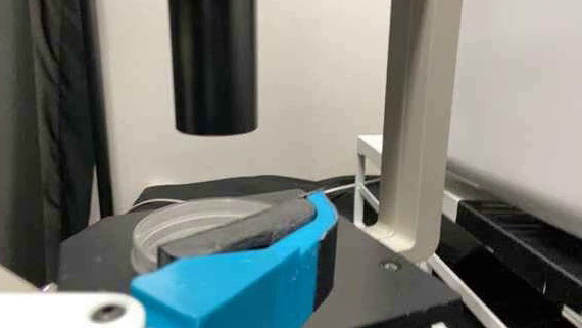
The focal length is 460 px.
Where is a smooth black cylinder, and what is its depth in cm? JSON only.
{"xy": [212, 16], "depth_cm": 20.0}
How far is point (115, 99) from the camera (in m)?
0.94
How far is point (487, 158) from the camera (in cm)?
37.2
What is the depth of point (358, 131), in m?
1.03
